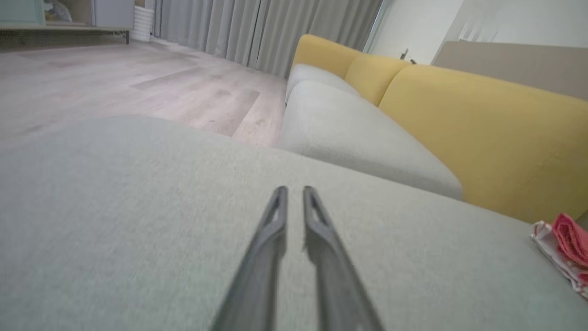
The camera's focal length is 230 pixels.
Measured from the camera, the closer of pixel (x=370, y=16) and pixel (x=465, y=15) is pixel (x=465, y=15).
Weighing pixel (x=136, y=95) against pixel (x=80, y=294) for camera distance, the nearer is pixel (x=80, y=294).
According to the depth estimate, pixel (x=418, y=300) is 0.6 ft from the camera.
